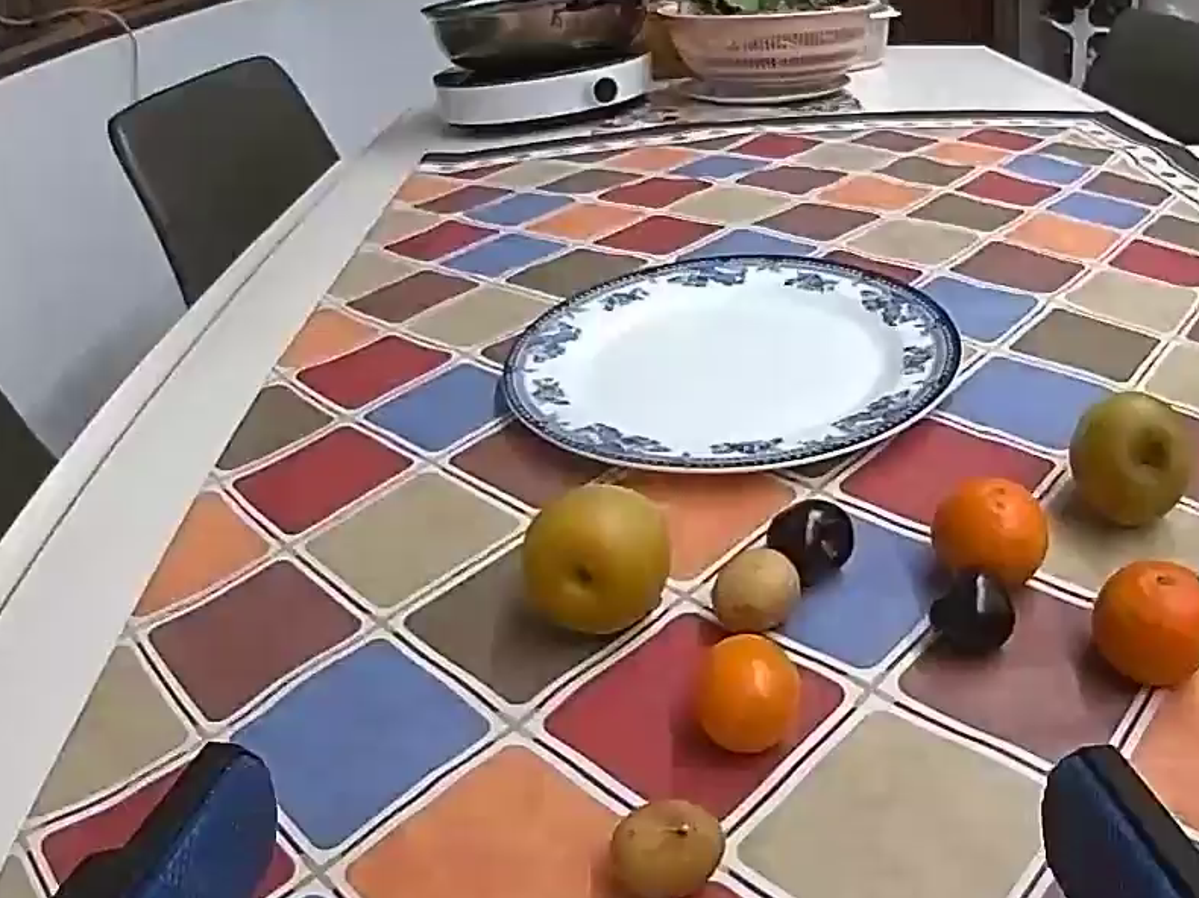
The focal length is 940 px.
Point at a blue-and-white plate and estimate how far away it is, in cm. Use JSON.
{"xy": [708, 364], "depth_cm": 45.6}
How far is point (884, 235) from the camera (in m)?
0.591
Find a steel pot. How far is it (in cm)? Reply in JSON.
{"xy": [580, 21], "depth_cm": 88.9}
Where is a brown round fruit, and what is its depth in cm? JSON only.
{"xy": [665, 850], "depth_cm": 21.4}
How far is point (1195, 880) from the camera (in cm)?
7.4
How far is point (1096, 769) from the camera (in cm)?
9.5
